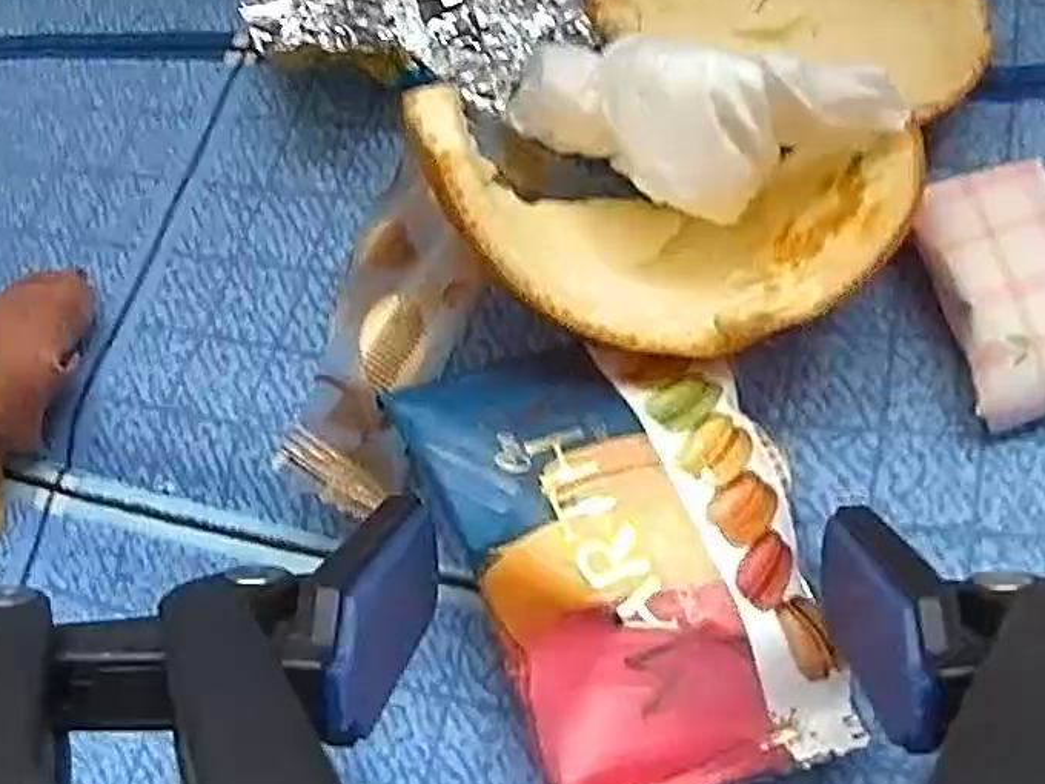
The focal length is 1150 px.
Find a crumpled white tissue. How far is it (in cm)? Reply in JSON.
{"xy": [701, 123], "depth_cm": 18.2}
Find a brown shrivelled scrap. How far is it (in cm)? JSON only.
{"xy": [17, 354], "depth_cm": 19.9}
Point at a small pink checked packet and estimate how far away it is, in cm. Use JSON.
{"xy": [1024, 277], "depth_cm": 18.0}
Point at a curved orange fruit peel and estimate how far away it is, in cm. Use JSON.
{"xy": [670, 269], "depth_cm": 18.5}
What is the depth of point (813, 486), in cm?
18.1
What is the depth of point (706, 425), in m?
0.17
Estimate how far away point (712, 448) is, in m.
0.17
